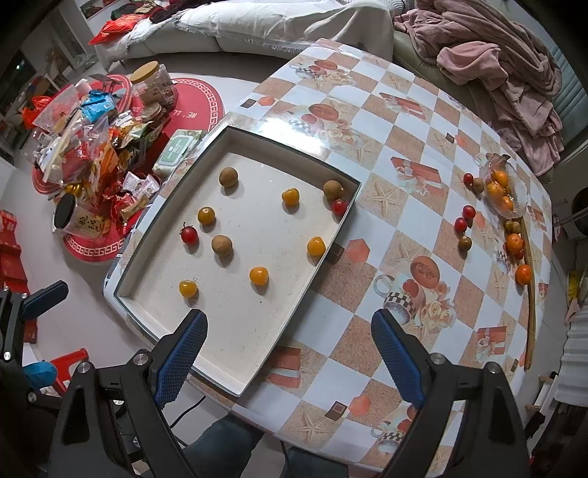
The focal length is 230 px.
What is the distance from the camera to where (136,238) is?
290mm

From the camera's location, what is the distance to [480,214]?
0.288m

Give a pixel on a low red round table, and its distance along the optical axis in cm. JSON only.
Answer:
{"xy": [197, 104], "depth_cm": 59.8}

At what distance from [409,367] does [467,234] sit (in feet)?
1.082

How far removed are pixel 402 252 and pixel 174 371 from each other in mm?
290

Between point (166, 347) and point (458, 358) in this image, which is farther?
point (458, 358)

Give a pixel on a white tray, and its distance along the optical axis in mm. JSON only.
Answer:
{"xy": [147, 264], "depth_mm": 275}

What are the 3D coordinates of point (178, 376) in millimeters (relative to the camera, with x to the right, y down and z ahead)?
(-47, 53, 77)

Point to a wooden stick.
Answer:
(531, 294)

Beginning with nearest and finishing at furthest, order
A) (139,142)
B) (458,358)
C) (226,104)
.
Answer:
1. (458,358)
2. (139,142)
3. (226,104)

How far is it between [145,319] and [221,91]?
1341 mm

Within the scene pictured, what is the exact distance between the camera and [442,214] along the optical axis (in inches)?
11.38

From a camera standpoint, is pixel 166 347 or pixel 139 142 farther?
pixel 139 142

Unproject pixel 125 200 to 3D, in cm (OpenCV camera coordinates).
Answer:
(-42.0, -12.9, 46.1)

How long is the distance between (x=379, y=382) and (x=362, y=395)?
0.092ft

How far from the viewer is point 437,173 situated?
304mm

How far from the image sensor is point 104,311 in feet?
2.729

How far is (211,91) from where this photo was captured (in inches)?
24.08

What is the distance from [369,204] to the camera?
294 mm

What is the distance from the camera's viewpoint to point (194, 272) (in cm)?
27.0
